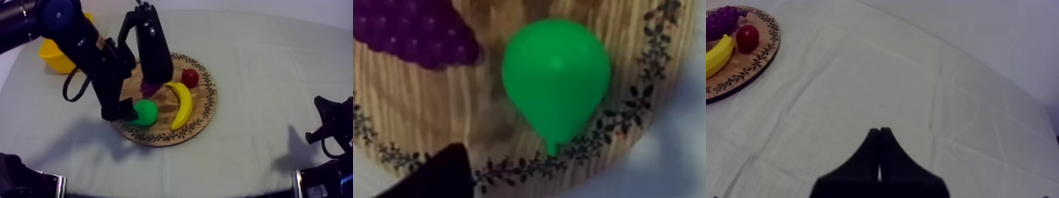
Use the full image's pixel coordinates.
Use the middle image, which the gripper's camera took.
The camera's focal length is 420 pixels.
Q1. Checking: how far is the point at (356, 186) from my camera right now in inches? Number only.
A1. 14.6

Q2. please estimate depth for the pear near (556, 78)
[inches] Number only.
A2. 10.2

Q3. What depth would a depth sensor at the camera report for the point at (626, 6) in inches? Number only.
A3. 11.5

Q4. The point at (433, 37) is less than 5 in from camera, true?
A4. no

Q5. Between the point at (356, 186) and the pear near (556, 78), what's the distance in inches? Number only.
A5. 9.3

